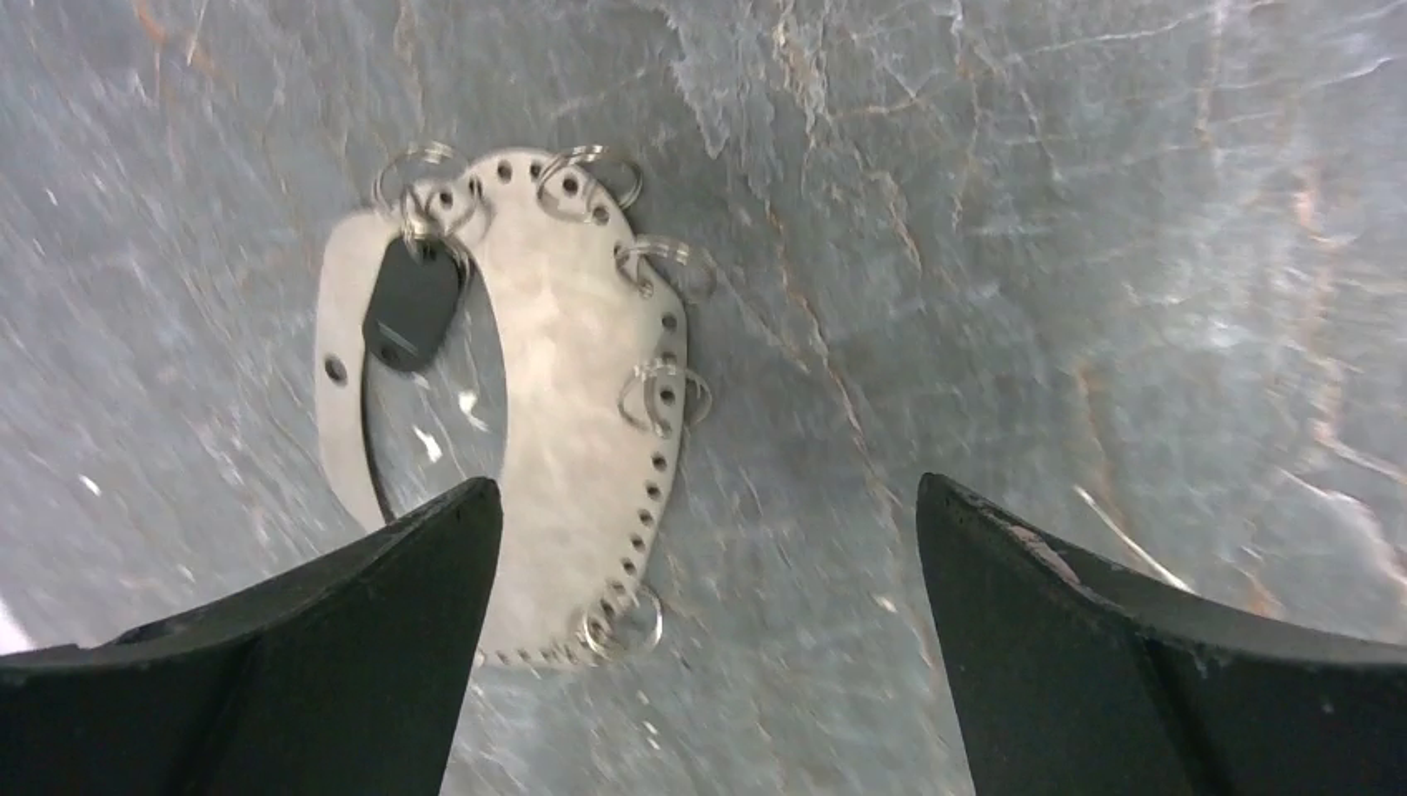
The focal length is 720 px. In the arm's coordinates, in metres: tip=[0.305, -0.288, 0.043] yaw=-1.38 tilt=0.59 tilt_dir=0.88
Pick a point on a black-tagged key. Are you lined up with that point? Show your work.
Black-tagged key: pixel (422, 277)
Where the gripper would land: (756, 427)
Offset right in the image ~ -0.093 m
Offset up in the image ~ 0.029 m
Image right, in the arm's axes = (cos(yaw), sin(yaw)) = (cos(-1.38), sin(-1.38)) = (0.190, -0.982)
Image up, in the arm's axes = (-sin(yaw), cos(yaw)) = (0.982, 0.190)
Move = offset right * image right + offset up * image up = -0.093 * (0.190, -0.982) + 0.029 * (0.982, 0.190) = (0.011, 0.097) m
New position = tip + move = (0.305, -0.288) + (0.011, 0.097) = (0.316, -0.191) m
Distance to move = sqrt(0.011**2 + 0.097**2) = 0.098 m
Lined up (within 0.02 m)? 0.098 >= 0.02, so no
